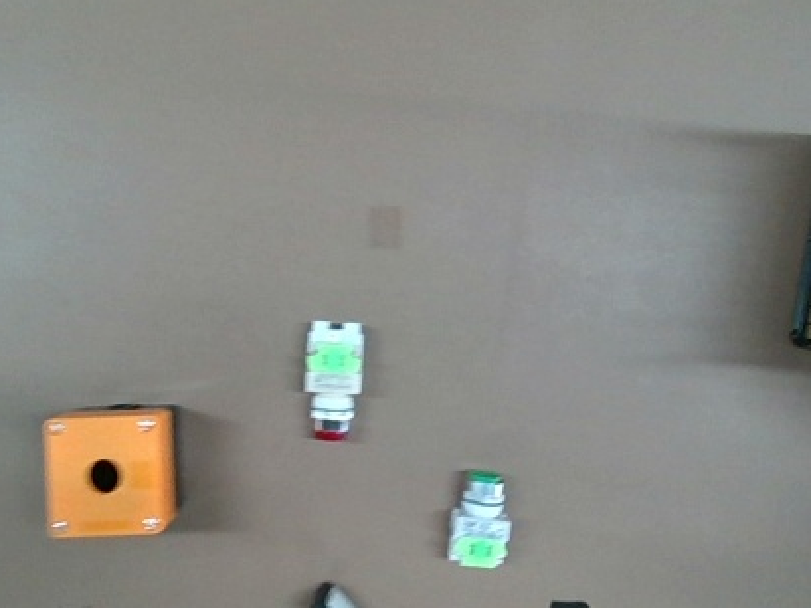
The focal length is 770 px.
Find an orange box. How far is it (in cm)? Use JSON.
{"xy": [113, 454], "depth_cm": 48.8}
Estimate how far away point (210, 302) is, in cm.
54.8
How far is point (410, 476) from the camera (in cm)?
55.9
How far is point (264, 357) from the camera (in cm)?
55.1
